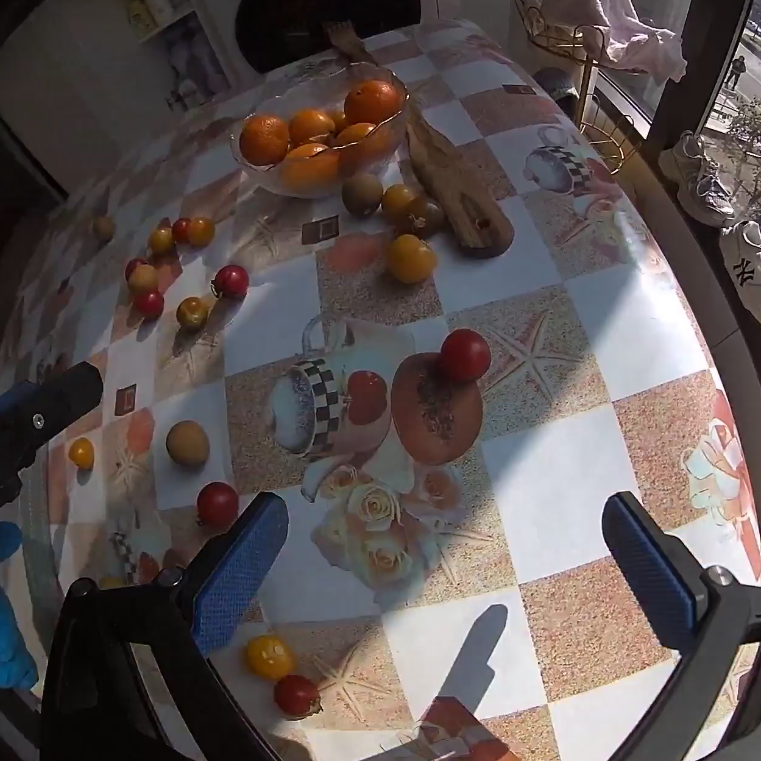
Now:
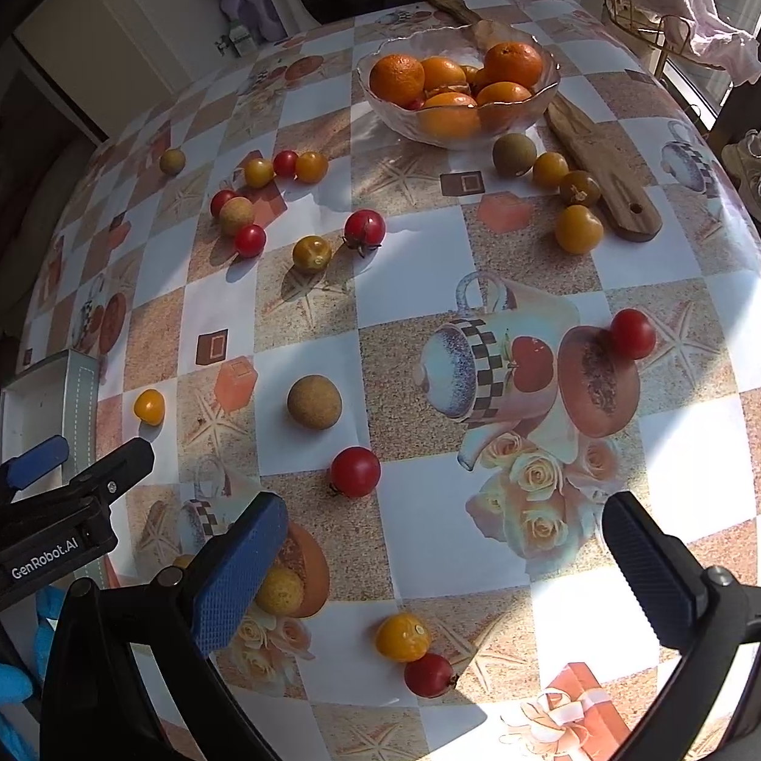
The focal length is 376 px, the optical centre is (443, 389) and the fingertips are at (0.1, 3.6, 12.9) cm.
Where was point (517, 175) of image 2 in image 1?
[367, 214]
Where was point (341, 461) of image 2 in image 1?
[204, 495]
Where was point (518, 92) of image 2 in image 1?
[369, 131]
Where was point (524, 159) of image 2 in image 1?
[367, 198]
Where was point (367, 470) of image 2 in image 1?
[224, 503]
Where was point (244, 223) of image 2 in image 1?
[147, 289]
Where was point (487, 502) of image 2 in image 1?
[329, 532]
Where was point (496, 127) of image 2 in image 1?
[348, 170]
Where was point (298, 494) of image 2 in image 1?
[185, 526]
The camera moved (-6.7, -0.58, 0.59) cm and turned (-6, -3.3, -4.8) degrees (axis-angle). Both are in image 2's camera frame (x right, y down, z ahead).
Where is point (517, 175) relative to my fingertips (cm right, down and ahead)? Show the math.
Same point in image 1: (367, 214)
Lens distortion: too large to triangulate
Estimated depth ≈ 18.7 cm
Right of the camera ≈ 4.3 cm
Down from the camera ≈ -12.2 cm
Offset = (right, down, depth) - fingertips = (4.3, -12.2, 18.7) - (0.1, 3.6, 12.9) = (4.2, -15.8, 5.8) cm
Between the fingers? no
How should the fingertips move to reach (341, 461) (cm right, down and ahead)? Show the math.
Same point in image 1: (204, 495)
Lens distortion: too large to triangulate
Estimated depth ≈ 15.3 cm
Right of the camera ≈ -4.3 cm
Down from the camera ≈ 3.0 cm
Offset = (right, down, depth) - fingertips = (-4.3, 3.0, 15.3) - (0.1, 3.6, 12.9) = (-4.4, -0.6, 2.4) cm
Between the fingers? no
